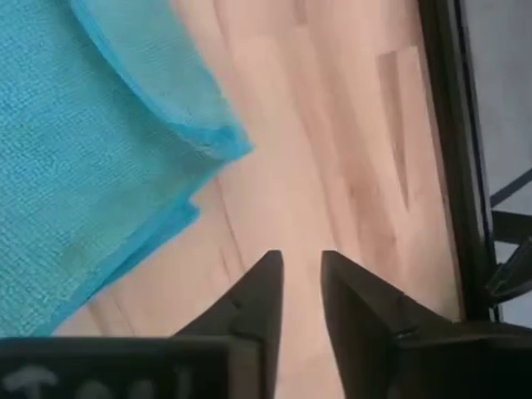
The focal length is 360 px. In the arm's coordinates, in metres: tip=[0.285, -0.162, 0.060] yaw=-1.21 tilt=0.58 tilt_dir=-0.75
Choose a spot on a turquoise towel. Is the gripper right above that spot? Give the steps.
Turquoise towel: pixel (74, 129)
Where the gripper would land: (210, 224)
Offset right in the picture ≈ -0.057 m
Offset up in the picture ≈ 0.042 m
Picture right, in the arm's axes = (cos(yaw), sin(yaw)) = (cos(-1.21), sin(-1.21)) = (0.353, -0.936)
Picture up, in the arm's axes = (-sin(yaw), cos(yaw)) = (0.936, 0.353)
Move = offset right × picture right + offset up × picture up = -0.057 × (0.353, -0.936) + 0.042 × (0.936, 0.353) = (0.019, 0.068) m
Target = tip + move = (0.285, -0.162) + (0.019, 0.068) = (0.304, -0.094) m
Length of the move = √(0.019² + 0.068²) = 0.071 m
Lined up (within 0.02 m)? 0.071 ≥ 0.02, so no
